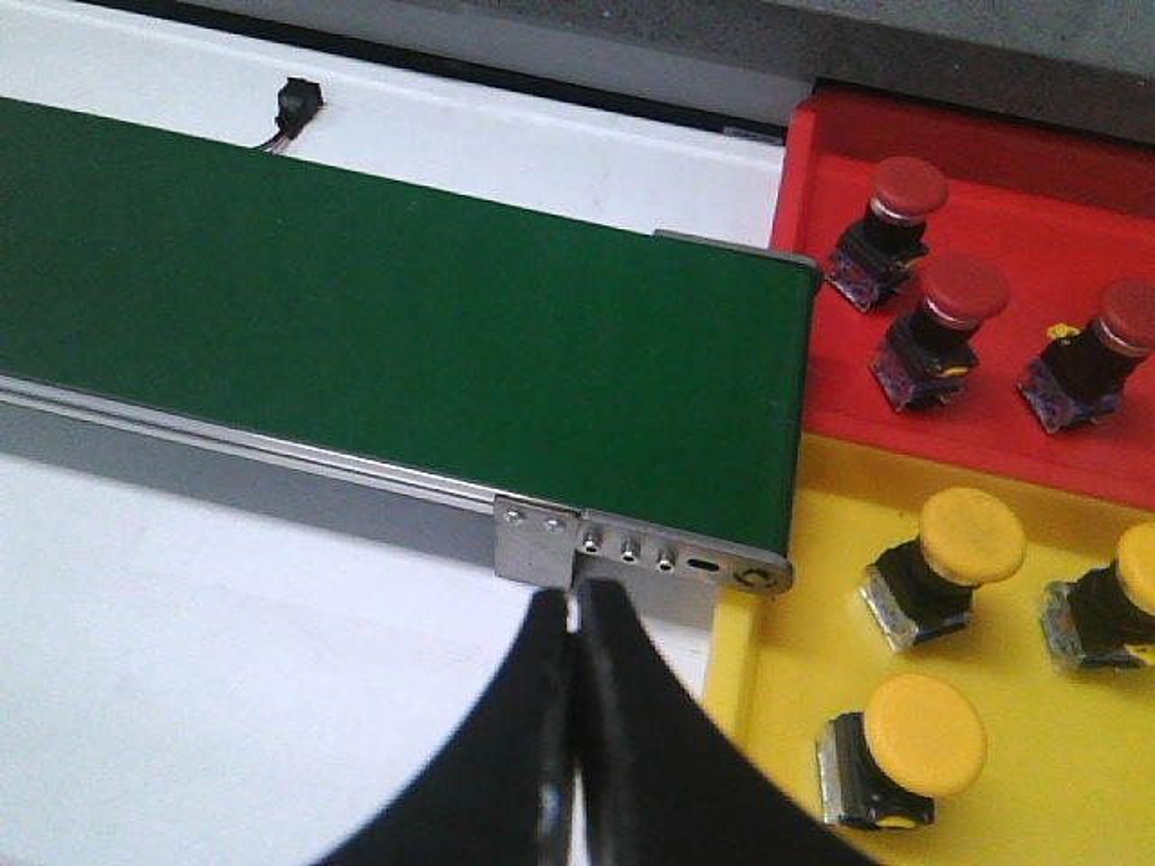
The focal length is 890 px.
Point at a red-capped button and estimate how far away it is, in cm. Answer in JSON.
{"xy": [912, 190], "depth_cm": 42.6}
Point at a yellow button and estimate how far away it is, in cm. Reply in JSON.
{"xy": [924, 729], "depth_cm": 28.2}
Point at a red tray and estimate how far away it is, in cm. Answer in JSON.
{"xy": [1056, 206], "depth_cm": 53.6}
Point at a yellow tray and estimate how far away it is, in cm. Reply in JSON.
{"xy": [1060, 794], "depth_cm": 34.4}
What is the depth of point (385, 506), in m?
0.403
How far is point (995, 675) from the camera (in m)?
0.371
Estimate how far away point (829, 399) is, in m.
0.448
